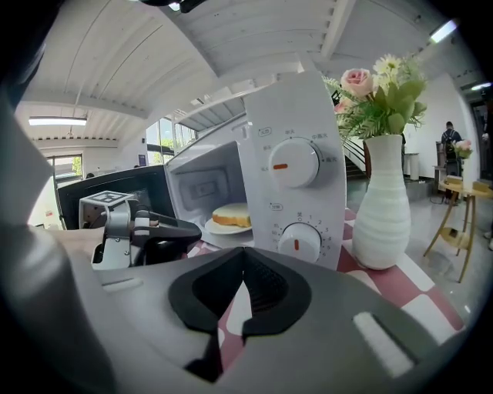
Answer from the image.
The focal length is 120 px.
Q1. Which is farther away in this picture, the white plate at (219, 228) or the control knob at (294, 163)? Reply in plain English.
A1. When the white plate at (219, 228) and the control knob at (294, 163) are compared by camera distance, the farther is the white plate.

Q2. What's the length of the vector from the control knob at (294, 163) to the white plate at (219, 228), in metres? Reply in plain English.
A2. As the crow flies, the control knob at (294, 163) to the white plate at (219, 228) is 0.216 m.

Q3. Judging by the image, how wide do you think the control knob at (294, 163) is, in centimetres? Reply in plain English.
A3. The physical width of the control knob at (294, 163) comes out to 3.8 cm.

